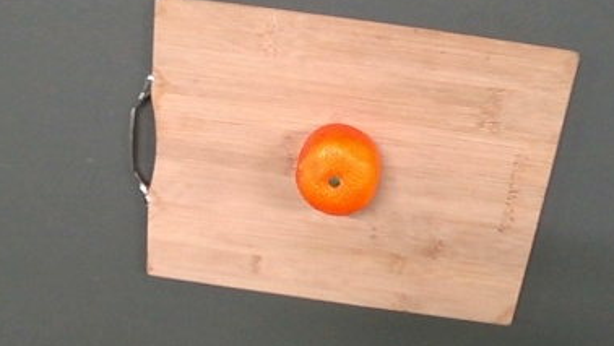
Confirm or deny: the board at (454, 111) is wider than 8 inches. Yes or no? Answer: Yes.
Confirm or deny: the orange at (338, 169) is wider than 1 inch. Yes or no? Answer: Yes.
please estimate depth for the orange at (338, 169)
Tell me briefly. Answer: The distance from the camera to the orange at (338, 169) is 46.4 centimetres.
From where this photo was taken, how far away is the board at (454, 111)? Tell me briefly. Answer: Along the camera's viewing axis, the board at (454, 111) is 49.8 centimetres out.
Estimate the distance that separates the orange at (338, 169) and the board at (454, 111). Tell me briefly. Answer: The straight-line distance between the orange at (338, 169) and the board at (454, 111) is 11.0 centimetres.
